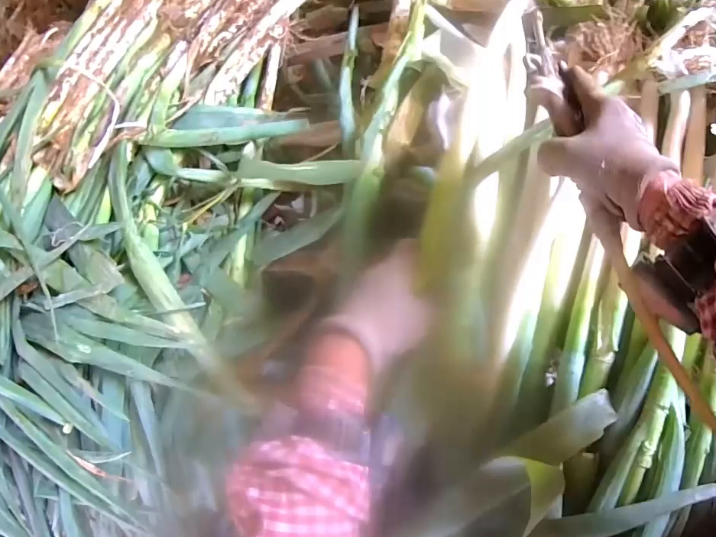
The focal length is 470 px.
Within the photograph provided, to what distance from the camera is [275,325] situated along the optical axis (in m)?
0.61

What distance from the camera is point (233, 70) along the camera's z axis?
0.58 meters

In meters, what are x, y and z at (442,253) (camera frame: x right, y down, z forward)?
(0.074, -0.013, 0.408)

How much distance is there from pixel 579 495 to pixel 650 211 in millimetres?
259

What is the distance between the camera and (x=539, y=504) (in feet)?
0.96

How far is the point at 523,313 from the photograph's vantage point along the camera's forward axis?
39.7 centimetres

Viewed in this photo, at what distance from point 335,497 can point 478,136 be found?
0.36 m

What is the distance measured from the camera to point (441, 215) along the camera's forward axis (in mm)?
418

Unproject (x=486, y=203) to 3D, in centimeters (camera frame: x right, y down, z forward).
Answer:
(12.2, -6.3, 43.8)

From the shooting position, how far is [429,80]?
1.886 feet

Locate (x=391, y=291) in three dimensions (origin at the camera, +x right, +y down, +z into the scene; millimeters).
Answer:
(27, 19, 378)

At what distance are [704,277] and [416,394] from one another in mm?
241

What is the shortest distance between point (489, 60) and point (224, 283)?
41.9 cm

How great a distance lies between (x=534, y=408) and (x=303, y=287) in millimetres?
327

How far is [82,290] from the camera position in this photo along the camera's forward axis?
1.482 ft

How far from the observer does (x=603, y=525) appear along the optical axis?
0.951 feet

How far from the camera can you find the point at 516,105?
479mm
